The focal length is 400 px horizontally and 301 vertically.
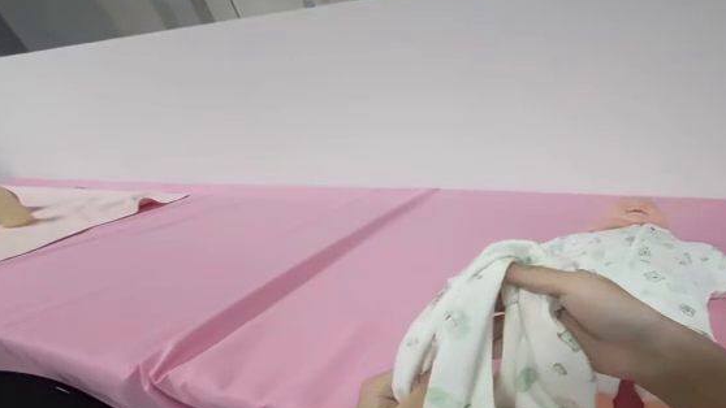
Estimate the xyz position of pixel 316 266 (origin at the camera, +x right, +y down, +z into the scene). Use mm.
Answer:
(-78, 138, 723)

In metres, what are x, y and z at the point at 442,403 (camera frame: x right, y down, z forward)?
(0.035, 0.128, 0.177)

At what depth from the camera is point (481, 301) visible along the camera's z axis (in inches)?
7.34

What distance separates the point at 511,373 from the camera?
0.194 metres

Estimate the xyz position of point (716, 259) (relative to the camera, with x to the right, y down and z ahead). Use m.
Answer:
(0.425, 0.073, 0.402)

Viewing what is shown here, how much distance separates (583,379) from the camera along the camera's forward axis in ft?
0.559

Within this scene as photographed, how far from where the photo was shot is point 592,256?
430mm

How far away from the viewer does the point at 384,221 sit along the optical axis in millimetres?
896

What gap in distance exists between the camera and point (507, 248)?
21.0 cm

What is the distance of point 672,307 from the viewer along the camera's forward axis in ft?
1.050

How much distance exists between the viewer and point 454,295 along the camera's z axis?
197 millimetres

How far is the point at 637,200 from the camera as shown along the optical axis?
0.525 meters
